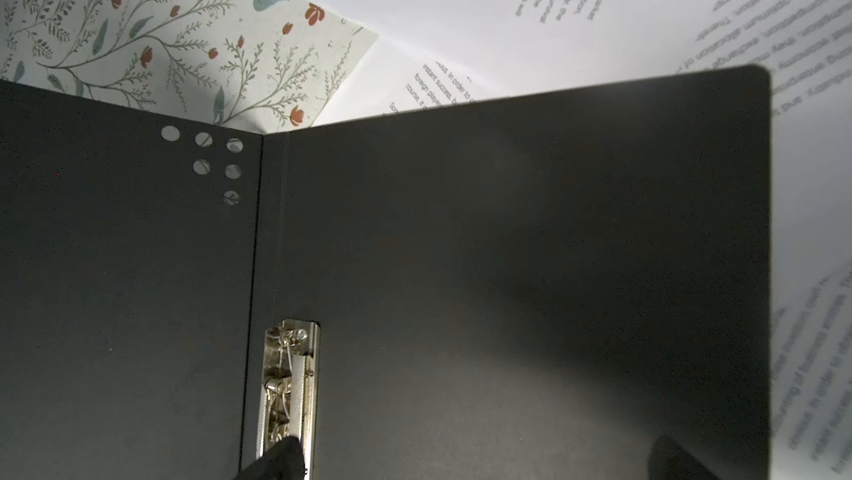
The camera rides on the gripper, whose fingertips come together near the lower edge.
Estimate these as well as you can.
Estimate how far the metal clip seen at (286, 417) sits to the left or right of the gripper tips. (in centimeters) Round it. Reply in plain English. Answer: Measured left/right from the fingertips, the metal clip seen at (286, 417) sits 10 cm left.
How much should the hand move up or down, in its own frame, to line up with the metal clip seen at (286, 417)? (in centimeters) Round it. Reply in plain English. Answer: For the arm to point straight at the metal clip seen at (286, 417), its up/down shift in the gripper frame is 7 cm down.
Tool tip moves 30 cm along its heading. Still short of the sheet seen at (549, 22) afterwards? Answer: Nope
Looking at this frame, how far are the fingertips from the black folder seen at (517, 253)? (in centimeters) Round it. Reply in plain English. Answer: Measured at the fingertips, my distance to the black folder seen at (517, 253) is 8 cm.
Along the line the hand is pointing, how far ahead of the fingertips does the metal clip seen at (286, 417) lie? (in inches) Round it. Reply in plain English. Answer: The along-axis distance from the fingertips to the metal clip seen at (286, 417) works out to 3 in.
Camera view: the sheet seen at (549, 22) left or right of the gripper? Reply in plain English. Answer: For alignment with the sheet seen at (549, 22), the direction of travel is right.
